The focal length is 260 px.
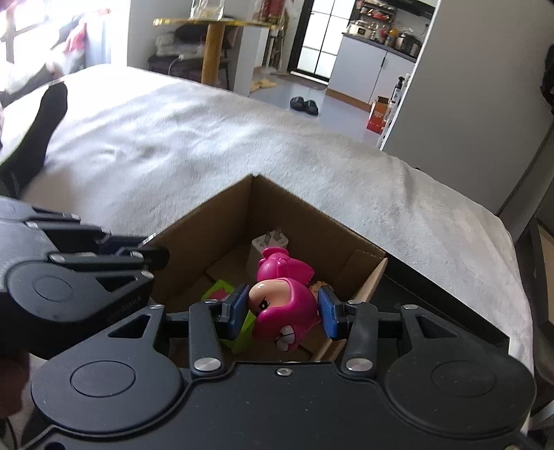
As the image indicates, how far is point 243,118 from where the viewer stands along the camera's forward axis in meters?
0.597

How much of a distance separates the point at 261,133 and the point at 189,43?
1.279 m

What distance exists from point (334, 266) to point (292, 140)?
1.295 ft

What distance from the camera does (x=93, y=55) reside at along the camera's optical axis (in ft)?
4.223

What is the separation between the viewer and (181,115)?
553 millimetres

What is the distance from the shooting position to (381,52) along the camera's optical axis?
6.370ft

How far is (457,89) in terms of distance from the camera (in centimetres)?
101.0

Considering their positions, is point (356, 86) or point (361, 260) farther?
point (356, 86)

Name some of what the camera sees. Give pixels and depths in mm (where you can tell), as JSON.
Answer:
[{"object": "box", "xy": [215, 224], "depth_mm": 232}, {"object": "black tray", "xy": [432, 305]}]

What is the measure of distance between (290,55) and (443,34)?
2.304 metres

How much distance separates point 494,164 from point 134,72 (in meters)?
1.919

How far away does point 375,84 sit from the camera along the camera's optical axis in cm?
217.5

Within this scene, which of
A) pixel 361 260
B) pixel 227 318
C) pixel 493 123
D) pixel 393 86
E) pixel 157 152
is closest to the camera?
pixel 227 318

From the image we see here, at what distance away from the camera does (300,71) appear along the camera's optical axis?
2853 mm

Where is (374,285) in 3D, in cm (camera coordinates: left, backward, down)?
(-6.8, -17.9, 4.3)

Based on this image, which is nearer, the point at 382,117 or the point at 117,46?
the point at 117,46

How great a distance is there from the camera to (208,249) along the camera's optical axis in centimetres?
24.5

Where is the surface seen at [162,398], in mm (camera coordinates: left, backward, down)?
(25, -41, 36)
